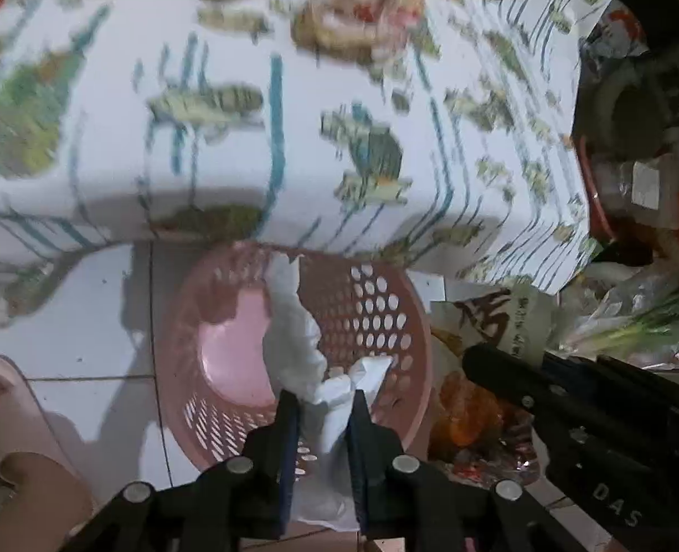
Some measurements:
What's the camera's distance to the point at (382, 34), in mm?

Roughly 155mm.

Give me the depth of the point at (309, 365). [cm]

It's roughly 10cm from the lens.

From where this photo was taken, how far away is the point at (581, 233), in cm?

I'd say 29cm.

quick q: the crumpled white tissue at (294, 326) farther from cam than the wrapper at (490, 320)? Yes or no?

no

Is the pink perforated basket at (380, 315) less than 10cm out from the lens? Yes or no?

no

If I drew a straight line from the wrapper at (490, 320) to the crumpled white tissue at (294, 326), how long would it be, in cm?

It comes to 10cm.

